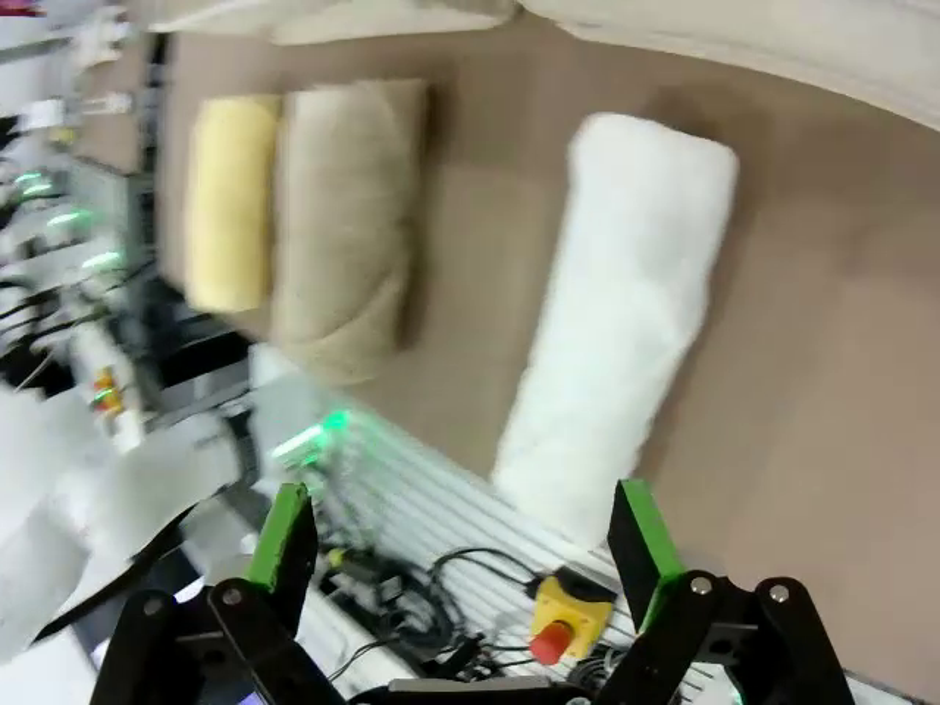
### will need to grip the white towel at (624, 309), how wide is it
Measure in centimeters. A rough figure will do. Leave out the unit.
7

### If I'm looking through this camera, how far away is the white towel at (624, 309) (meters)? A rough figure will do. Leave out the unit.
0.23

